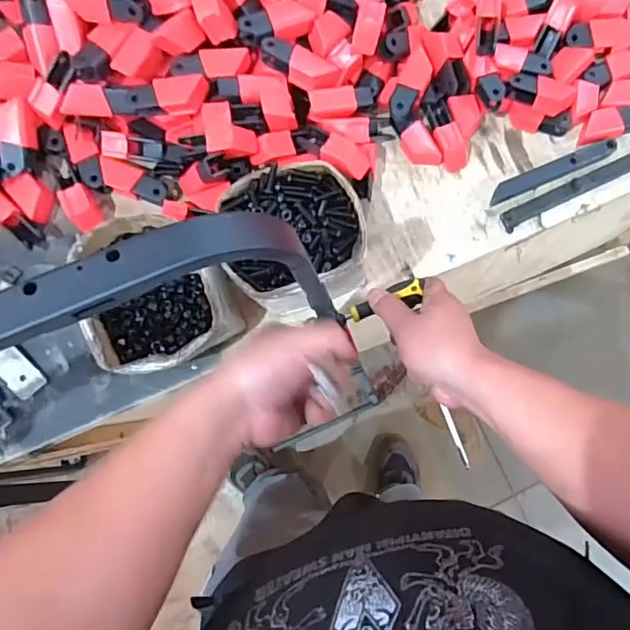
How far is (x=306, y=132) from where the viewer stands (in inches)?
25.73

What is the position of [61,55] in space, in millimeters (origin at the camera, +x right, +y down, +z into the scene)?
(-269, -284, 654)

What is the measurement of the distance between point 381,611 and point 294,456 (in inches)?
43.27

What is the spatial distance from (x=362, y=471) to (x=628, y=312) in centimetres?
89.9

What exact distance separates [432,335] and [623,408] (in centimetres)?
16.3

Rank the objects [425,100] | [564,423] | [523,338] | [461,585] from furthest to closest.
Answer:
[523,338], [425,100], [564,423], [461,585]

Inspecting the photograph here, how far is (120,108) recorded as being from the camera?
650 millimetres

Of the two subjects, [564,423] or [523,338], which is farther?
[523,338]

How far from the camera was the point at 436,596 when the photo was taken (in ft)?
0.870

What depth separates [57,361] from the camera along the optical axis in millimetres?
677

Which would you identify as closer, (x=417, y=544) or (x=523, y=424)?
(x=417, y=544)

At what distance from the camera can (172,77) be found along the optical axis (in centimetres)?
62.9

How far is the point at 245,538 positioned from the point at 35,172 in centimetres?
51.9

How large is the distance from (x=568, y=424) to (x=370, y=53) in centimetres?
49.8

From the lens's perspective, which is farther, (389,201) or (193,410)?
(389,201)

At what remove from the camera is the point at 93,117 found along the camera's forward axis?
25.72 inches

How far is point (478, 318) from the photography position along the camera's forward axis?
139.0 cm

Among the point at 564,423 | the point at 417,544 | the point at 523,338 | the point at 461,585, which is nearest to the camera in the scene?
the point at 461,585

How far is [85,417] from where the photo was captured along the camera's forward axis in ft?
2.200

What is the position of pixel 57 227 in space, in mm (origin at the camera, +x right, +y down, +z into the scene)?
(-299, -102, 704)

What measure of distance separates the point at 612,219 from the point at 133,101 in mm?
908

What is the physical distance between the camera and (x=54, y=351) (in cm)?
67.8

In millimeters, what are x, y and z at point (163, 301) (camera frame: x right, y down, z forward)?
(-163, -13, 632)
